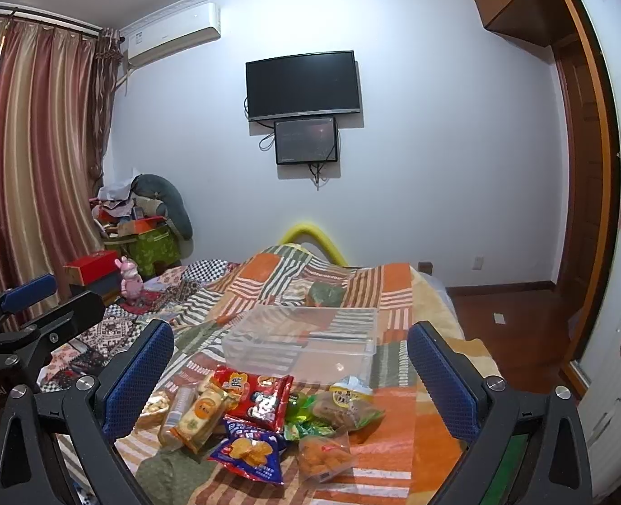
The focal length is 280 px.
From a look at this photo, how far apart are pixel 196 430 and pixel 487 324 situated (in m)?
1.75

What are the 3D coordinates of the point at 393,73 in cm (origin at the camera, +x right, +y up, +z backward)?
(56.9, 117.1, -151.0)

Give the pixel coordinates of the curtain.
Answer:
(13, 151)

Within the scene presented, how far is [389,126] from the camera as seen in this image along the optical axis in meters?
1.63

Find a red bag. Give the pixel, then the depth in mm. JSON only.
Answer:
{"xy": [254, 393], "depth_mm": 337}

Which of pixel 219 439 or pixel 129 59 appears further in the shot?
pixel 129 59

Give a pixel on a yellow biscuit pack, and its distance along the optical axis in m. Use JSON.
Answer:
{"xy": [198, 417], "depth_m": 0.289}

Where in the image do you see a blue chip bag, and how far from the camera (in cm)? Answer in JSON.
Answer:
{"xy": [250, 449], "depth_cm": 23.3}

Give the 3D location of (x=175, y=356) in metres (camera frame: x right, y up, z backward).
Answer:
(-0.278, -0.221, -0.506)

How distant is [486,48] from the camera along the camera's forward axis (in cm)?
131.6

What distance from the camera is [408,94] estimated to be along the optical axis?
1543 millimetres

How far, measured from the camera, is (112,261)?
43.94 inches

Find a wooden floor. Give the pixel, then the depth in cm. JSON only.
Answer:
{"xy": [501, 323], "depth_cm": 145.4}

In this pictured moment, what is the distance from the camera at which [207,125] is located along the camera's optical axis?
1.77 metres

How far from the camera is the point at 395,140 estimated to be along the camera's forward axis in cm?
165.3

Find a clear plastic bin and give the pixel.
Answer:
[302, 341]

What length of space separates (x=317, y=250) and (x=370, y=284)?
100.3cm

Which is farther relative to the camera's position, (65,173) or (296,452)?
(65,173)

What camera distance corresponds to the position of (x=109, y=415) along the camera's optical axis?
0.189ft

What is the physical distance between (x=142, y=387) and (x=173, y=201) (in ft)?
6.67

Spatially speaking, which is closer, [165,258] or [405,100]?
[405,100]

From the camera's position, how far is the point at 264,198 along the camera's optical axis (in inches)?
74.05

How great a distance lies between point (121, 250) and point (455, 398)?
2055mm
